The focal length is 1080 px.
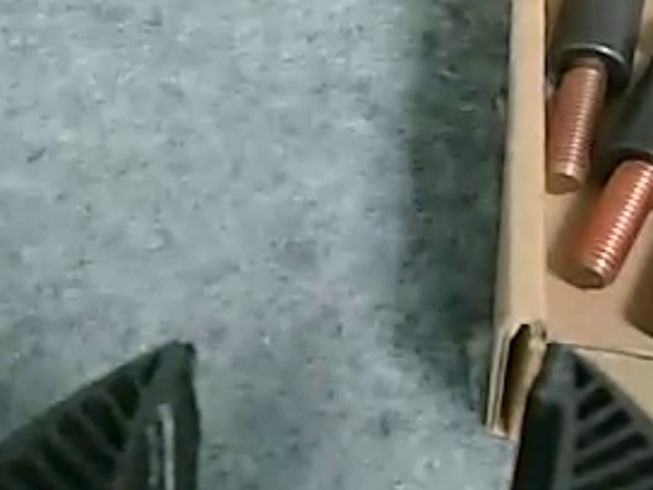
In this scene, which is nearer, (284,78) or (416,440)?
(416,440)

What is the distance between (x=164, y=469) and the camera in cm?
11.7

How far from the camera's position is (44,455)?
0.105 m

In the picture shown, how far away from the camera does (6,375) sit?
0.690 feet

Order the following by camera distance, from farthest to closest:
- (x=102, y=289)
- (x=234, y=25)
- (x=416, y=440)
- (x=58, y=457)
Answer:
(x=234, y=25), (x=102, y=289), (x=416, y=440), (x=58, y=457)

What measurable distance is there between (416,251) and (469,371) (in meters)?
0.029

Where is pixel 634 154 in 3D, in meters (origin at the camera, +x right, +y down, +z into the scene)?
(0.062, -0.018, 0.220)

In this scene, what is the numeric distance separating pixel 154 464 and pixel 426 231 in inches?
4.81

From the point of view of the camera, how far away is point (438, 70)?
253 millimetres

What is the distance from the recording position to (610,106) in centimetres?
24.1

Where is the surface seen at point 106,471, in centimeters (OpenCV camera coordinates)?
(-2.1, 2.2, 10.7)

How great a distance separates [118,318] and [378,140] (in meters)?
0.070

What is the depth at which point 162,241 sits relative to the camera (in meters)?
0.227

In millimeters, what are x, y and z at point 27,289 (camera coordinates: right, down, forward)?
(-62, 9, 222)

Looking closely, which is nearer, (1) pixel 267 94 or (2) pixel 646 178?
(2) pixel 646 178

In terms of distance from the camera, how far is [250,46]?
10.22 inches

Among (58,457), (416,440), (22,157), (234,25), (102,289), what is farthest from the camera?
(234,25)

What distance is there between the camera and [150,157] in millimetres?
241

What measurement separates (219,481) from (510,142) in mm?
80

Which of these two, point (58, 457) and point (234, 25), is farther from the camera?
point (234, 25)

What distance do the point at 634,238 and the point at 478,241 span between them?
3.1cm

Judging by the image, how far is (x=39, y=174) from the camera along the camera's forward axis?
239 millimetres

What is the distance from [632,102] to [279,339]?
89 millimetres
